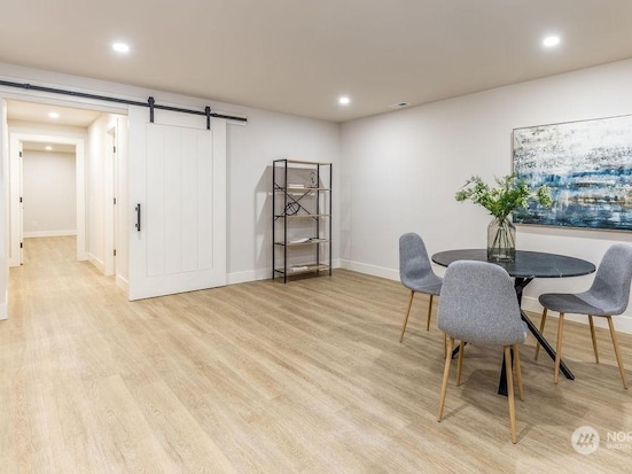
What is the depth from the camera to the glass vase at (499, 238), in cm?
290.6
